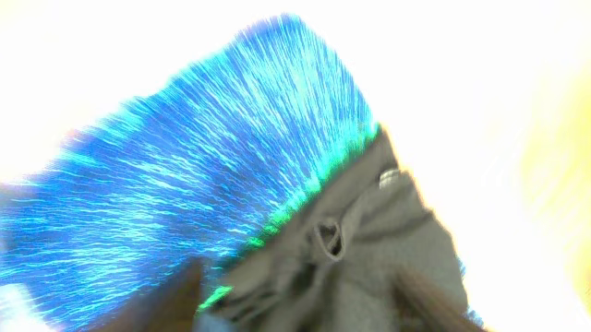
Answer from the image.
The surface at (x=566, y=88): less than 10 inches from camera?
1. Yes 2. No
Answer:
2.
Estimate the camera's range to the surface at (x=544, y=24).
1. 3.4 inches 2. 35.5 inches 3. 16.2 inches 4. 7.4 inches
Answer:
3.
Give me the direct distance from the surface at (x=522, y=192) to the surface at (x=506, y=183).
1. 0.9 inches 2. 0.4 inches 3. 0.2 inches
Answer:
1.
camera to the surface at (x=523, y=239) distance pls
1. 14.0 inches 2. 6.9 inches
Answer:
1.
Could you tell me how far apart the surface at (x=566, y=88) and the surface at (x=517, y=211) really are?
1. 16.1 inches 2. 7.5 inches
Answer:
2.
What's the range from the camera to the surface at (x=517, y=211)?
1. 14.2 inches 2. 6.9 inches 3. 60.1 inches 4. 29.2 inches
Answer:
1.
